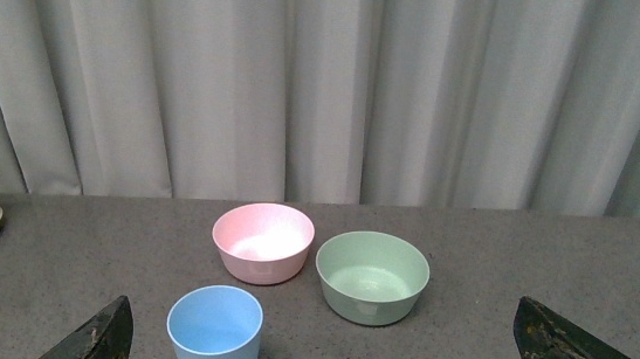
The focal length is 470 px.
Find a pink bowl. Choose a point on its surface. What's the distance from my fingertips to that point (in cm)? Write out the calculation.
Where the fingertips would meet: pixel (312, 309), depth ≈ 10.0 cm
Pink bowl: pixel (263, 239), depth ≈ 60.9 cm
Ahead = object depth − fingertip depth = 60.9 − 10.0 = 50.9 cm
Right of the fingertips ≈ -2.4 cm
Down from the fingertips ≈ 2.2 cm
Total distance = √(ahead² + right² + down²) = √(50.9² + (-2.4)² + 2.2²) = 51.0 cm
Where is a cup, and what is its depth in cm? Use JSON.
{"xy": [213, 324], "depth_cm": 41.8}
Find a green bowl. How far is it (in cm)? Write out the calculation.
Position in the image: (374, 274)
Opposite edges: (321, 278), (428, 278)
Span in pixels = 428 − 321 = 107 px
Actual span ≈ 11.4 cm
Distance = focal length × actual span ÷ span in pixels = 470 × 11.4 ÷ 107 = 50.1 cm
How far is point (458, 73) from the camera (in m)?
0.62
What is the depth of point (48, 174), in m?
0.70
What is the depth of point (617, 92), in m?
0.61
